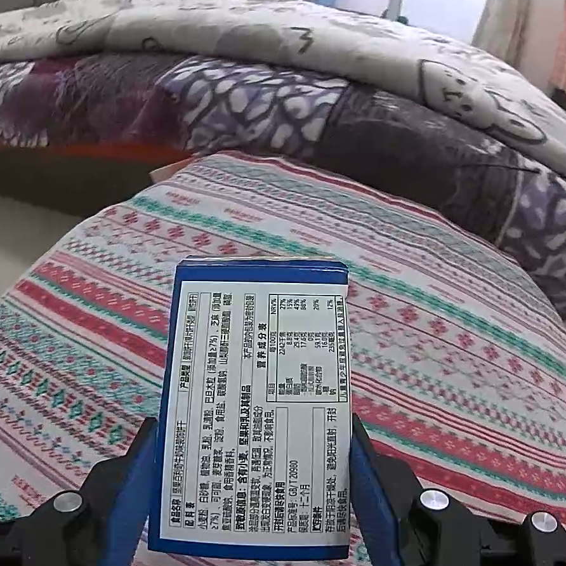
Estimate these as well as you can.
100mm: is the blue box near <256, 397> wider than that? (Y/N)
N
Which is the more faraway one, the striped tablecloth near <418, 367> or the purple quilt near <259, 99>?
purple quilt
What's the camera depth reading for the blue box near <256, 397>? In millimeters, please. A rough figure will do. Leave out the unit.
111
